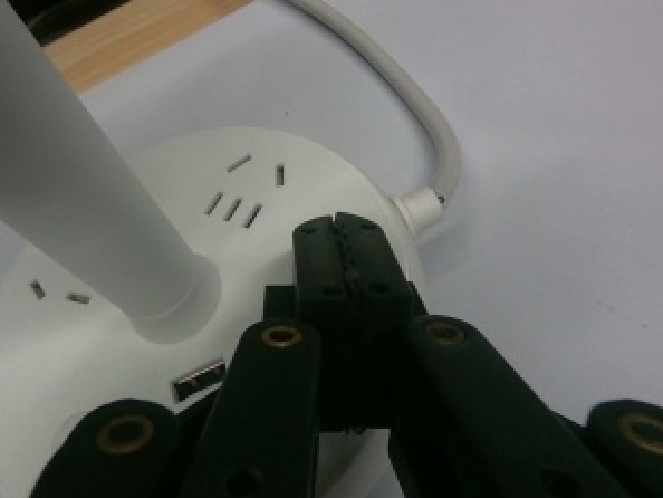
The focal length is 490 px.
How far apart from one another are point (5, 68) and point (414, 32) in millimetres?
168

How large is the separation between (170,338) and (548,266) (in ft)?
0.33

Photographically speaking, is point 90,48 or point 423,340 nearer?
point 423,340

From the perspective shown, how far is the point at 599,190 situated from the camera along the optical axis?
0.15 m

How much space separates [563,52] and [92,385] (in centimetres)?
18.2

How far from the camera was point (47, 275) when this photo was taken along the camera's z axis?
5.00 inches

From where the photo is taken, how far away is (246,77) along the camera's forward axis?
7.87 inches

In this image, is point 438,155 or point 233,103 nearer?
point 438,155

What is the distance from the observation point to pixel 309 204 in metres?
0.12

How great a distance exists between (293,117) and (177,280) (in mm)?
101

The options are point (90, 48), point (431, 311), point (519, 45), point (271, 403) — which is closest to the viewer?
point (271, 403)

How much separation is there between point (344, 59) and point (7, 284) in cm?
14.5

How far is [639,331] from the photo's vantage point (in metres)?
0.12

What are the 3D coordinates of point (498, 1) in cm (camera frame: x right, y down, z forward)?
(6.6, -9.8, 19.5)

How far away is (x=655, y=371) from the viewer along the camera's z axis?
0.12 metres

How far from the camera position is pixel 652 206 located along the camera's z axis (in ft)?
0.46

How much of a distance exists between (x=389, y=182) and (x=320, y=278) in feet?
0.28

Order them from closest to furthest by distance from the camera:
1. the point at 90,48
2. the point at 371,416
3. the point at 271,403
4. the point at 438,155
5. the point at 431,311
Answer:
the point at 271,403
the point at 371,416
the point at 431,311
the point at 438,155
the point at 90,48

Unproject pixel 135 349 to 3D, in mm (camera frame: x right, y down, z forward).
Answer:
(-47, 24, 111)

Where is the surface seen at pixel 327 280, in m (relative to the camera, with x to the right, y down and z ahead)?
(-0.001, 0.005, 0.082)

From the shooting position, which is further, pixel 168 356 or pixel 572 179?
pixel 572 179

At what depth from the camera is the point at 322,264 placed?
86mm

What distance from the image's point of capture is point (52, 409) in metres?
0.11
